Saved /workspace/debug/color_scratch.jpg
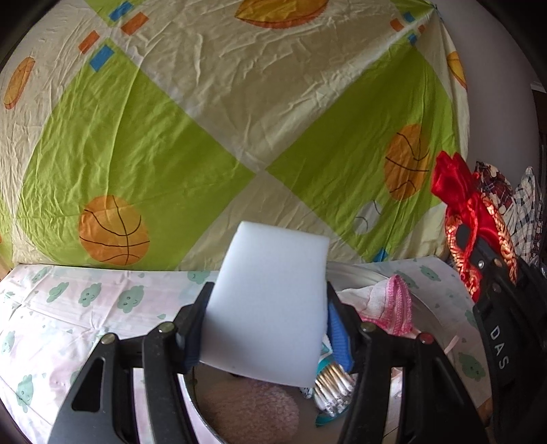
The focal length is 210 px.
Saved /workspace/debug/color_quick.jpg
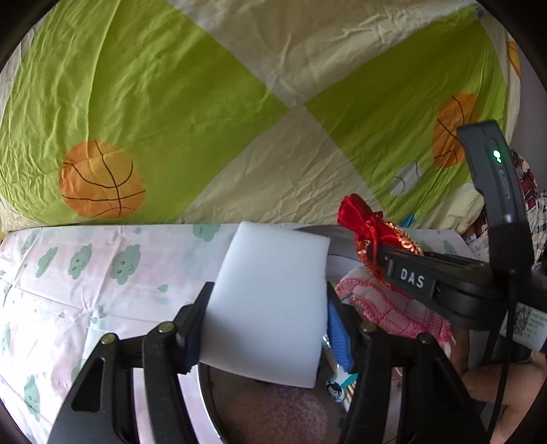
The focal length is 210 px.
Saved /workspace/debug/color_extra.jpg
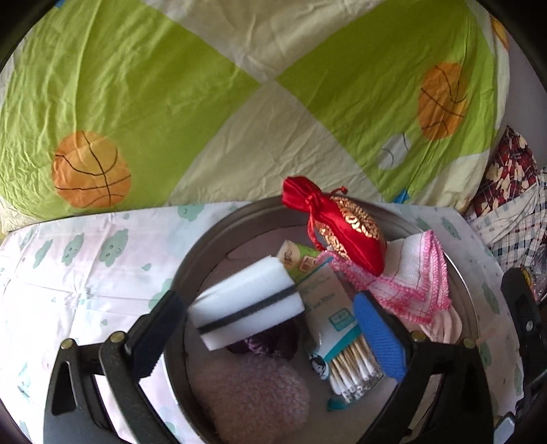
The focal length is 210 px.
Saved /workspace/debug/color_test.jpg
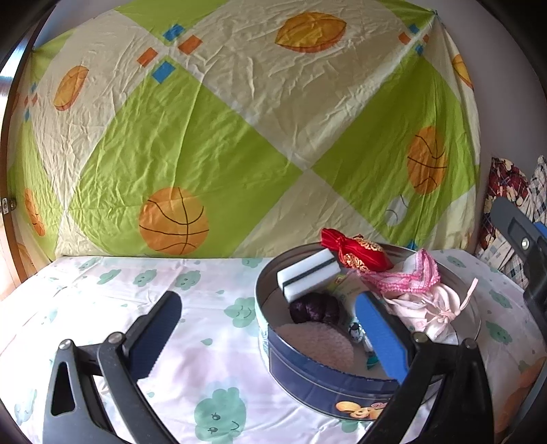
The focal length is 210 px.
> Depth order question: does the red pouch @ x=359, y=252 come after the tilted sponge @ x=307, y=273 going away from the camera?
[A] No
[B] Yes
B
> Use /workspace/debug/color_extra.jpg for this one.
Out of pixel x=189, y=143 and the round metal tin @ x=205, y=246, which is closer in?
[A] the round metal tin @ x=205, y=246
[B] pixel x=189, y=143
A
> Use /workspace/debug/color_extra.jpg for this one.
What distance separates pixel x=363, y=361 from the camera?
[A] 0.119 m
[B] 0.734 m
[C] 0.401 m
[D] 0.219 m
A
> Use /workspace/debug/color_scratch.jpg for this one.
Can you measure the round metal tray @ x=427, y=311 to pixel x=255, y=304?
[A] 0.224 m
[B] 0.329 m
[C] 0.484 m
A
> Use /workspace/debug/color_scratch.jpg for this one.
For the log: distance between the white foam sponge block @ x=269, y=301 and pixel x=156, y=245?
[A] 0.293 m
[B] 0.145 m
A
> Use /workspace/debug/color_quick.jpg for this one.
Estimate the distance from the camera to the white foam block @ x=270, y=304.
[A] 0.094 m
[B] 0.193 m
A
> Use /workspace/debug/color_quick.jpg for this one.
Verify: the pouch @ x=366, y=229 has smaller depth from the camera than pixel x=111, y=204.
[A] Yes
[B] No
A
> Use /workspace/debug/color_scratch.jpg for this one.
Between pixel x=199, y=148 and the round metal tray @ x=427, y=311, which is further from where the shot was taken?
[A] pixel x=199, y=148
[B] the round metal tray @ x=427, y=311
A
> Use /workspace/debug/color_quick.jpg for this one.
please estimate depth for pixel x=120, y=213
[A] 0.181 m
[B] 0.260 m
B
